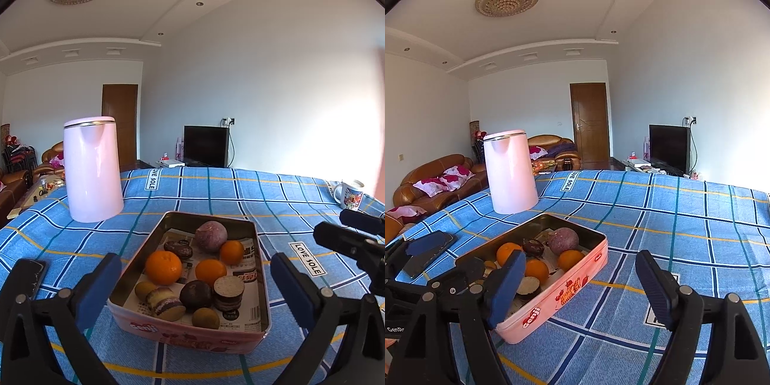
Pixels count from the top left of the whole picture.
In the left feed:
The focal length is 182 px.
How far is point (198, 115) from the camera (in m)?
2.17
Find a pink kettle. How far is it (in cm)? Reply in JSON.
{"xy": [91, 169], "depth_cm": 30.8}
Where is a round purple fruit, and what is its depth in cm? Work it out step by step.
Location: (210, 236)
Endpoints: (200, 249), (220, 223)
Size in pixels = √((220 - 200)² + (249 - 223)²) = 33 px
Actual size ≈ 4.8 cm
Depth = focal length × actual size / size in pixels = 182 × 4.8 / 33 = 26.5 cm
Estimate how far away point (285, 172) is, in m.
1.38
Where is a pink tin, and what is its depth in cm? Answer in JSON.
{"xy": [194, 334], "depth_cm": 11.8}
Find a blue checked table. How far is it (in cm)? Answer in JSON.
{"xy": [259, 195], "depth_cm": 48.5}
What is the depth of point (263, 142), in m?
1.49
